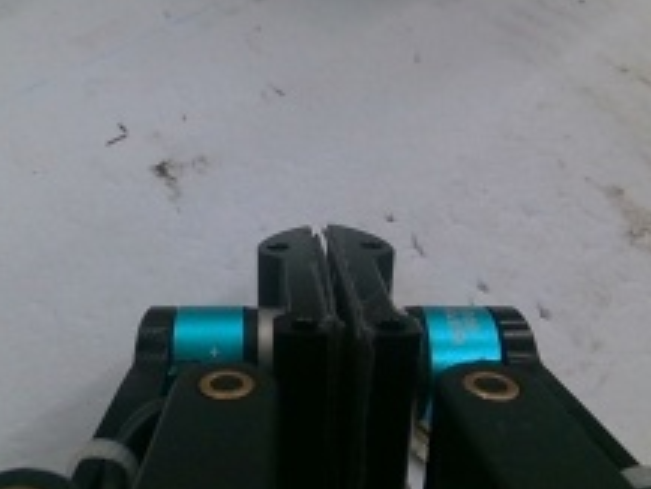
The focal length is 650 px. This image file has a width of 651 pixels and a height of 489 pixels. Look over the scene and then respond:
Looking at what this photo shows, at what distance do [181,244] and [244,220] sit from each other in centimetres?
1.5

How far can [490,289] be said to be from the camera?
0.15 m

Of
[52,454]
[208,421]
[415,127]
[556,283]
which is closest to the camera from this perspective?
[208,421]

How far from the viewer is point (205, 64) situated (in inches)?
6.75

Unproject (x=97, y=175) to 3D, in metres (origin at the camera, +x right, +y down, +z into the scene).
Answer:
(-0.051, -0.015, 0.141)

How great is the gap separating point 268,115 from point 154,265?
5.4 centimetres

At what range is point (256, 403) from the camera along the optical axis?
0.07m

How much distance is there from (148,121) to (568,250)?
104 millimetres

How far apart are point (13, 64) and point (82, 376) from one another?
87mm

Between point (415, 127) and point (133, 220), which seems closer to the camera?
point (133, 220)

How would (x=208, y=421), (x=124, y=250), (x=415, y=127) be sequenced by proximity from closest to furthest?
1. (x=208, y=421)
2. (x=124, y=250)
3. (x=415, y=127)

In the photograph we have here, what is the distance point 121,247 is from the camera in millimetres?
131

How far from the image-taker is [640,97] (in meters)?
0.21

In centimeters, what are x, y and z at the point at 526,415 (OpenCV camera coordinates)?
(2.1, 1.8, 7.0)

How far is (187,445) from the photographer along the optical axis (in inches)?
2.42

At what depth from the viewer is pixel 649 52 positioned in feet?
0.74

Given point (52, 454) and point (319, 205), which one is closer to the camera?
point (52, 454)

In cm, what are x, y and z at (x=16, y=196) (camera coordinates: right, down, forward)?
(-6.5, -1.0, 13.2)

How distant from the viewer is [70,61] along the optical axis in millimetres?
161

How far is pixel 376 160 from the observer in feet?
0.54

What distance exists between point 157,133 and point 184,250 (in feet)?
0.11

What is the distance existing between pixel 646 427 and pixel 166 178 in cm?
11.3

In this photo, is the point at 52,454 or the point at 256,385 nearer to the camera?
the point at 256,385
